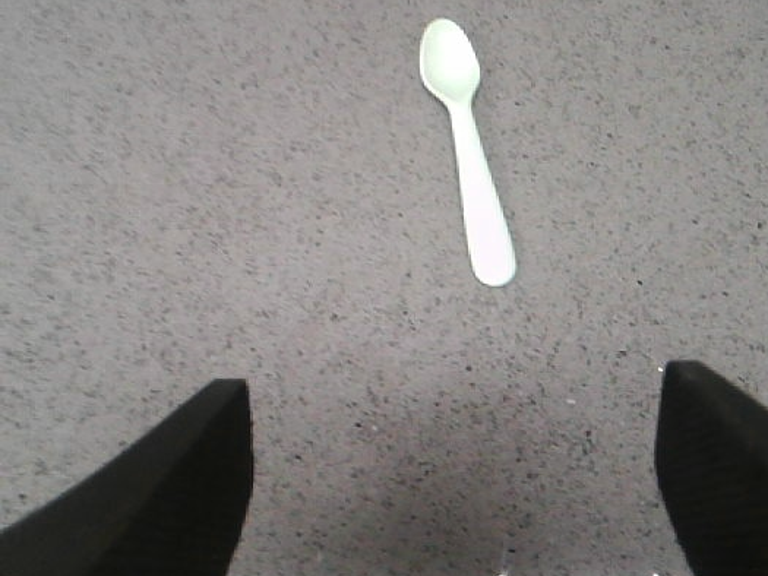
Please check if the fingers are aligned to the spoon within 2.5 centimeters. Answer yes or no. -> yes
